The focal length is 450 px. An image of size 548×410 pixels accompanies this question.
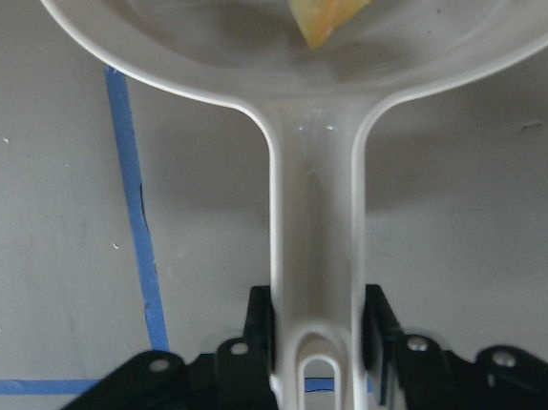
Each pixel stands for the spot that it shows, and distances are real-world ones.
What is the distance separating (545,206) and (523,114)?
0.047m

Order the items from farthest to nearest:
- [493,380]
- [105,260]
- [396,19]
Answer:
1. [105,260]
2. [396,19]
3. [493,380]

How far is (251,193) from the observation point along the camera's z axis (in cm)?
22.7

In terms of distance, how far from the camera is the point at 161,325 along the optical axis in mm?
250

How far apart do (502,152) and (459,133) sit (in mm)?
23

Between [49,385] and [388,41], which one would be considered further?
[49,385]

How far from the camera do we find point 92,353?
25.9cm

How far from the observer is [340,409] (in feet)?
0.479

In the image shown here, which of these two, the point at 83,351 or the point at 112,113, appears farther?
the point at 83,351

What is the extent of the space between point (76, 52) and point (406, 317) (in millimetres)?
213

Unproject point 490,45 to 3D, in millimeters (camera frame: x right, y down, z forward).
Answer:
(76, -56, 156)

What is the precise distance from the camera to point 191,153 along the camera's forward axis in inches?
8.84

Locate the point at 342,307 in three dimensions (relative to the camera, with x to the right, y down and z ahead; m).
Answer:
(0.022, 0.034, 0.146)

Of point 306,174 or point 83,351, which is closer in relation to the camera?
point 306,174

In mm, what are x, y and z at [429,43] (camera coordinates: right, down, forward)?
(65, -68, 186)

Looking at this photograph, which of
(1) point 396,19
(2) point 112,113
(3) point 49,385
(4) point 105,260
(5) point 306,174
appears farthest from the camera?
(3) point 49,385

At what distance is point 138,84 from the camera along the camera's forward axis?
8.60 inches

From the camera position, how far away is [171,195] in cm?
23.1

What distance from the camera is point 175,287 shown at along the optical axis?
0.799 ft

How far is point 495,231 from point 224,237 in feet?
0.448

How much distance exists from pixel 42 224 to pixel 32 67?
8.1cm

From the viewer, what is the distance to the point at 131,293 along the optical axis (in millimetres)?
247

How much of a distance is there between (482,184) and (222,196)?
0.421ft
